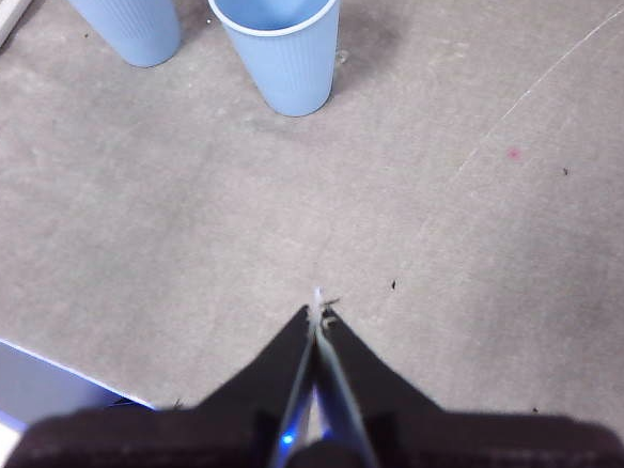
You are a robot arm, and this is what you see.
1. Pixel 74,84 or pixel 618,446: which one is nearer the camera? Use a full sentence.
Looking at pixel 74,84 and pixel 618,446, what sits nearer the lens is pixel 618,446.
2. Checking: how far is pixel 292,146 from my camera right now (m)? Use a full sentence.
Judging by eye, pixel 292,146 is 0.373 m from the camera.
3. Estimate the true distance between pixel 618,446 and pixel 492,372. Measure in m. Use a full sentence.
Measured point to point, pixel 618,446 and pixel 492,372 are 0.270 m apart.
4. Can you tell how far pixel 323,66 is from the camera (m)? Use a full sentence.
The distance between the lens and pixel 323,66 is 0.322 m.
5. Please report the distance between the lens and pixel 313,191. Measure in m. Use a full sentence.
The camera is separated from pixel 313,191 by 0.359 m.
